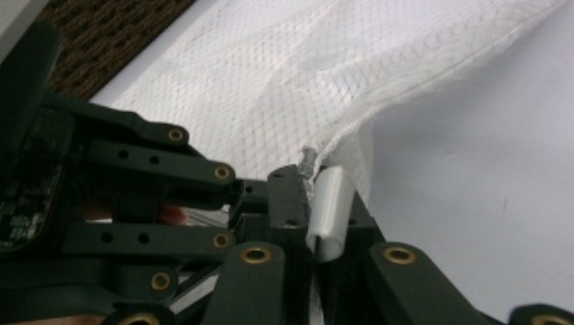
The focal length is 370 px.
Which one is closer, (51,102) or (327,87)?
(51,102)

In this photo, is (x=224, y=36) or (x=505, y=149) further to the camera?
(x=224, y=36)

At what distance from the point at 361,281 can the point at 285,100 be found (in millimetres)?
152

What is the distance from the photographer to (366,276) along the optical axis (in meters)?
0.089

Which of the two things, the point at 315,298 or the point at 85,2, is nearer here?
the point at 315,298

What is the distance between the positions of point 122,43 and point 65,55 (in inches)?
1.98

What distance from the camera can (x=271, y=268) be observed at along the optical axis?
0.082 meters

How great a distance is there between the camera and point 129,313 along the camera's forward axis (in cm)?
6.9

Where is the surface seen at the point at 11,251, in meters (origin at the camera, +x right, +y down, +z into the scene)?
(-0.057, 0.018, 0.073)

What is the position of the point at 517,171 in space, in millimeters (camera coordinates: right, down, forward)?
(102, 4, 167)

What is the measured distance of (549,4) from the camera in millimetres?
222

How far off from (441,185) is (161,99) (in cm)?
20.7

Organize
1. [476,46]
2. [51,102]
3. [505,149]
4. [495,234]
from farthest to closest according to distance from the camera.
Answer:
[476,46]
[505,149]
[495,234]
[51,102]

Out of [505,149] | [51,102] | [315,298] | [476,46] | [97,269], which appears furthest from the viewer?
[476,46]

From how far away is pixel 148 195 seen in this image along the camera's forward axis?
136 millimetres

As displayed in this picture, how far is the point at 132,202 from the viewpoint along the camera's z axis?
0.449 feet

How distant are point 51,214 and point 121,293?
0.024 m

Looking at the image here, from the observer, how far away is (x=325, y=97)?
223 mm

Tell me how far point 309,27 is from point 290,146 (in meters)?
0.121

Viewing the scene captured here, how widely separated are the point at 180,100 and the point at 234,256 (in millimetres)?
207

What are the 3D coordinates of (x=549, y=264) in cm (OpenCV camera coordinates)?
(9.9, 3.9, 14.0)

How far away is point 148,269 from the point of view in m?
0.089

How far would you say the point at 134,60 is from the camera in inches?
13.04
